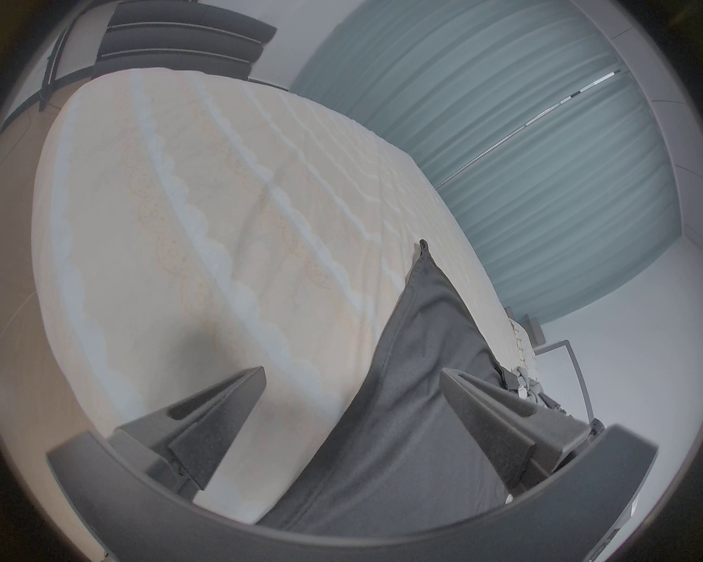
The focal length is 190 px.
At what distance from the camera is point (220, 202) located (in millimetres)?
107

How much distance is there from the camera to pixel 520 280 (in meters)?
1.312

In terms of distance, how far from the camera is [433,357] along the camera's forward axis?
19.1cm

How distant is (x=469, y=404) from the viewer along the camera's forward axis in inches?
2.44

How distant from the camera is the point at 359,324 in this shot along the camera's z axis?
0.150 metres

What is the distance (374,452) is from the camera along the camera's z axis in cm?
9.9

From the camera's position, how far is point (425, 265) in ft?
0.930

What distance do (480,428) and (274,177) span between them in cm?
21.7

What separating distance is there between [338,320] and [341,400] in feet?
0.180

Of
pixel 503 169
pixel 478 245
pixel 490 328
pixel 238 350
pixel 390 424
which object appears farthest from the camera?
pixel 478 245

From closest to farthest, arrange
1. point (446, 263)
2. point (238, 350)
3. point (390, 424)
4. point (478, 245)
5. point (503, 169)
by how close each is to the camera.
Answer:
point (238, 350), point (390, 424), point (446, 263), point (503, 169), point (478, 245)

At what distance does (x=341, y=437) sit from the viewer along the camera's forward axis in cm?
9.3

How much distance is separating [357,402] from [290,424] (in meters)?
0.045

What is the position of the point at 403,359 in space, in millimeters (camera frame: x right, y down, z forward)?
(47, 70, 159)

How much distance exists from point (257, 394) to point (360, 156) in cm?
41.9

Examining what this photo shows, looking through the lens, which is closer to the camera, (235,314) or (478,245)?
(235,314)

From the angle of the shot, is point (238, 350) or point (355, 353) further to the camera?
point (355, 353)

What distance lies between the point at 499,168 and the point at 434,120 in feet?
1.925

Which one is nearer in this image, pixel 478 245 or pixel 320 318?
pixel 320 318

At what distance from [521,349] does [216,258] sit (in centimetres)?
163.4

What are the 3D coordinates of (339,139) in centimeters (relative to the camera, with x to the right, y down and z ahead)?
(-2.1, -28.3, 32.6)

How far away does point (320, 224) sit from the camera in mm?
169

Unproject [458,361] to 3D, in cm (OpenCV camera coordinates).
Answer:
(15.3, 11.4, 23.5)
